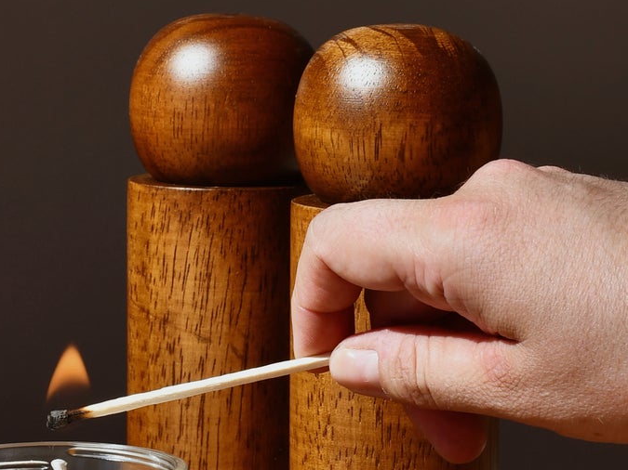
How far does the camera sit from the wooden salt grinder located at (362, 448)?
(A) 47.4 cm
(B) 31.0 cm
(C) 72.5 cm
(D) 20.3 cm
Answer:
(C)
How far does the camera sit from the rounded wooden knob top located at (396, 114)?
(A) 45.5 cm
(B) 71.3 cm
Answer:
(B)
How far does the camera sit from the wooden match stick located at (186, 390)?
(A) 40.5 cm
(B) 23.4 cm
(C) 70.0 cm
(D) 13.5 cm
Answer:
(C)
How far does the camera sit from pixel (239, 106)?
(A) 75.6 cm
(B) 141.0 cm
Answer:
(A)
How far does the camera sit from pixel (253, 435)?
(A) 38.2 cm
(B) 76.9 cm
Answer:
(B)
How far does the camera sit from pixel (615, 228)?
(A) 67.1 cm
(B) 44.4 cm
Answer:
(A)
